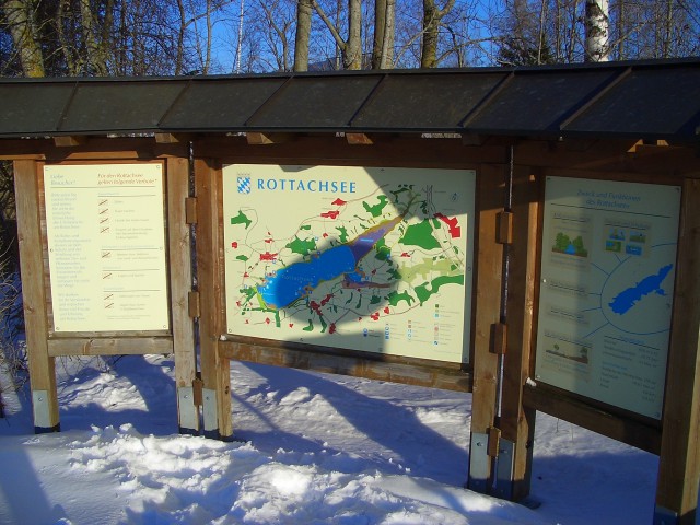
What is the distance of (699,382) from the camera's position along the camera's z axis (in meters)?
3.42

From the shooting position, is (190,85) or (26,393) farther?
(26,393)

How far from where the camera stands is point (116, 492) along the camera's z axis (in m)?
4.04

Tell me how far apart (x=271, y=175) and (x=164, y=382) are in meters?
3.64

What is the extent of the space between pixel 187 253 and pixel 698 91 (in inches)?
141

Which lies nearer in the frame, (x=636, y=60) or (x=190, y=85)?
(x=636, y=60)

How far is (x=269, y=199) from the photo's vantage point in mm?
4941

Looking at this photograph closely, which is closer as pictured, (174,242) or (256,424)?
(174,242)

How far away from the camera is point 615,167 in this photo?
364cm

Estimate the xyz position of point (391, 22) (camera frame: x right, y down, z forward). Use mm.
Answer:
(611, -3576, 10234)

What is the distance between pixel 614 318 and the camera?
3.82 metres

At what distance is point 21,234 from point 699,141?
183 inches

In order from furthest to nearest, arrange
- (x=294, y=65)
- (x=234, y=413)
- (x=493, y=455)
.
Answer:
(x=294, y=65) → (x=234, y=413) → (x=493, y=455)

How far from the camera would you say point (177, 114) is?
15.6 feet

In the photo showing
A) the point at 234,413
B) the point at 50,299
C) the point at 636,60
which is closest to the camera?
the point at 636,60

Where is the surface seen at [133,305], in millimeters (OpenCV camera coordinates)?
(-1681, 336, 5348)

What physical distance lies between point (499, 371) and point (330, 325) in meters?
1.23

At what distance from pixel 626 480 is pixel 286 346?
8.83 ft

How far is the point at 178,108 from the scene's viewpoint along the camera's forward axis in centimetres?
479

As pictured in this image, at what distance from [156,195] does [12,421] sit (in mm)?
3007

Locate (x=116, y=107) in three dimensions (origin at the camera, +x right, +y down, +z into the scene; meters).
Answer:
(-1.66, -1.10, 4.87)

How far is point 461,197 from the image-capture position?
4367mm

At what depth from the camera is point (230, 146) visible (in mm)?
4953
